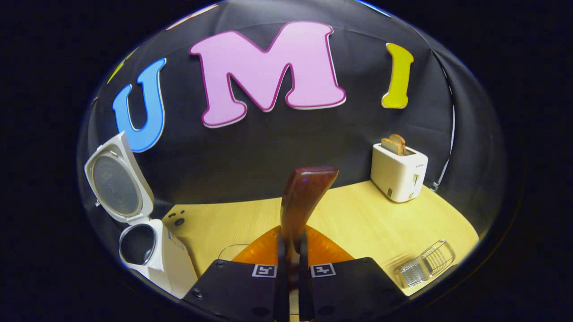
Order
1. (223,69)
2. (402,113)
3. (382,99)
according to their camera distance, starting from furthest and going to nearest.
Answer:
1. (402,113)
2. (382,99)
3. (223,69)

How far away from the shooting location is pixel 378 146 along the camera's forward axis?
431 millimetres

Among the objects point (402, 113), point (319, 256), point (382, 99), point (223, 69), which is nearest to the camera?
point (319, 256)

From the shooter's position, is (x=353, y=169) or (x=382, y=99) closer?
(x=382, y=99)

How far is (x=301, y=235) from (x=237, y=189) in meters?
0.41

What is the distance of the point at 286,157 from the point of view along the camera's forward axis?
411 millimetres

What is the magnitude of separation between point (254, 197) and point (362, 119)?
467 millimetres

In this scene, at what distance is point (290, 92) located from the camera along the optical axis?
0.947 ft

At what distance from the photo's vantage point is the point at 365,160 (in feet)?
1.52

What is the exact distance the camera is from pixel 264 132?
1.146 ft

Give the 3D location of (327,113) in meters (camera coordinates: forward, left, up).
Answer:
(0.340, -0.101, 0.150)

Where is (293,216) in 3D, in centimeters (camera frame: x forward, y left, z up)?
(9.0, -0.4, -3.8)

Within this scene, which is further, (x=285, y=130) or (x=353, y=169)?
(x=353, y=169)

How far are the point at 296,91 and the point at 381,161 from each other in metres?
0.37

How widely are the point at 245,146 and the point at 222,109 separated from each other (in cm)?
12.5

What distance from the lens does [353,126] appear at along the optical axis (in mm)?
376

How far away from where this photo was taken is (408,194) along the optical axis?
0.32 metres

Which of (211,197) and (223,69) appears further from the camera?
(211,197)

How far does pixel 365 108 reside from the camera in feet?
1.12

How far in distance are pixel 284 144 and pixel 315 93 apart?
17.2cm

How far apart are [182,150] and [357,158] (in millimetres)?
555

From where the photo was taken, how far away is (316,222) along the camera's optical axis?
382mm

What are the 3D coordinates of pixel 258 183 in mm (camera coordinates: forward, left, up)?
(461, 97, -67)
